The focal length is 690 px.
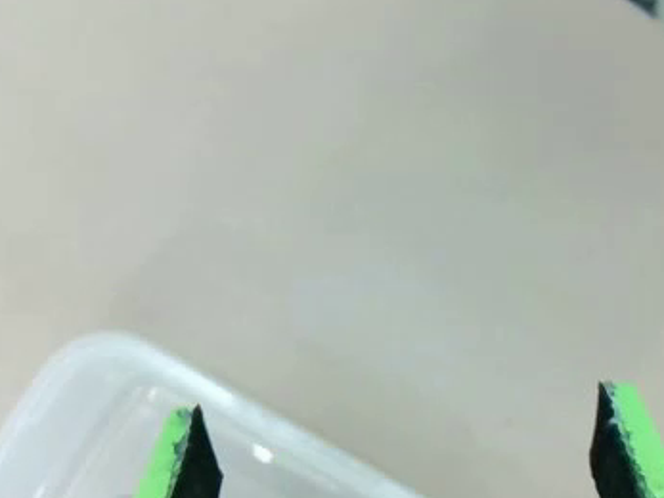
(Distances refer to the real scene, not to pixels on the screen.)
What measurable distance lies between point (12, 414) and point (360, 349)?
0.215 m

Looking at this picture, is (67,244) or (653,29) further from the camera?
(653,29)

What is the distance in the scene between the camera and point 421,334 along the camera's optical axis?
1.330 feet

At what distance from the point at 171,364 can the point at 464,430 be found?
176mm

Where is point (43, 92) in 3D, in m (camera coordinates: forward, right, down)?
(0.413, -0.187, -0.099)

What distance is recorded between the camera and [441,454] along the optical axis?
395mm

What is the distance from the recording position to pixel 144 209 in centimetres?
40.6

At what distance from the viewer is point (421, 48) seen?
0.435 meters

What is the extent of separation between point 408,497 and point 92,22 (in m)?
0.359

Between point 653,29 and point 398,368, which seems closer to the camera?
point 398,368

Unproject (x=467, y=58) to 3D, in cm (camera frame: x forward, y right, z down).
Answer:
(43.6, 8.8, -12.5)

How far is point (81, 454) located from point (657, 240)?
15.28 inches

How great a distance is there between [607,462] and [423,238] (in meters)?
0.290

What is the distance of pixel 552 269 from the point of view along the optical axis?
0.417 metres

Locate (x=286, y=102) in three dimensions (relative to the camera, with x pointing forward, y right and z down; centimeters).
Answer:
(42.2, -2.9, -9.0)

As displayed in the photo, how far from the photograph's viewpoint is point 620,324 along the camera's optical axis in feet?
1.361

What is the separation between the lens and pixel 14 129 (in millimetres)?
408

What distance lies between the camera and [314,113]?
1.385ft

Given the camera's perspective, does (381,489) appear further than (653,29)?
No

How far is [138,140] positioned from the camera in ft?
1.353

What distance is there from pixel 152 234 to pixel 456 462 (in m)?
0.225
